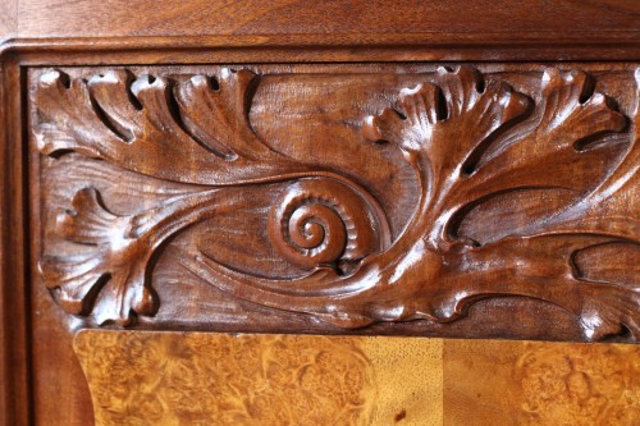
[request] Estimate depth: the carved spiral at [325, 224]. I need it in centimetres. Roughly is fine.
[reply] About 62 centimetres.
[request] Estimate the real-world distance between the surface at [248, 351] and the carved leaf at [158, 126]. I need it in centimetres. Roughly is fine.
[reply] ~13 centimetres
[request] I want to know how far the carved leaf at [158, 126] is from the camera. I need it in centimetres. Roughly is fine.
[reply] 64 centimetres.
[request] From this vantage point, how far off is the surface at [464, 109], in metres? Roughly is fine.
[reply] Somewhere near 0.61 metres.
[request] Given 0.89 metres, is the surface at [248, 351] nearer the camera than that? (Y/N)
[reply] Y
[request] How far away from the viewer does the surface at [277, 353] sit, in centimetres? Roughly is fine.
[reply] Close to 63 centimetres.
